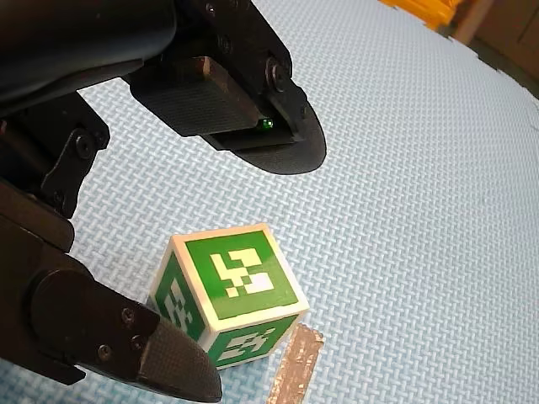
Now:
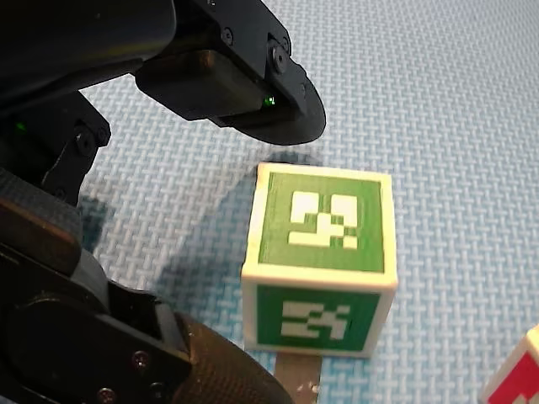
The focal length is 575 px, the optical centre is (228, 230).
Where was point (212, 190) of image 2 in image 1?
hidden
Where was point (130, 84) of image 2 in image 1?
[170, 168]
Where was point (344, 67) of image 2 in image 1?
[361, 224]
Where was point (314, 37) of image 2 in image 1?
[344, 180]
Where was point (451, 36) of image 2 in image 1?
[460, 217]
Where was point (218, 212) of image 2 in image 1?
hidden
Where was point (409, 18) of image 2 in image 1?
[430, 185]
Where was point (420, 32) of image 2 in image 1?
[435, 204]
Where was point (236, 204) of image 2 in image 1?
hidden
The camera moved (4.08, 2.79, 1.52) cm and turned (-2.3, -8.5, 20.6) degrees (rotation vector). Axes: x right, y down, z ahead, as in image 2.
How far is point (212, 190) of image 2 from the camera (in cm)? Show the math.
Match in image 1: hidden, so can't triangulate
Estimated depth ~ 18.3 cm
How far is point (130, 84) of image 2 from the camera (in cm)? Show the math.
Match in image 1: (170, 168)
Lens distortion: too large to triangulate
Estimated depth ~ 22.2 cm
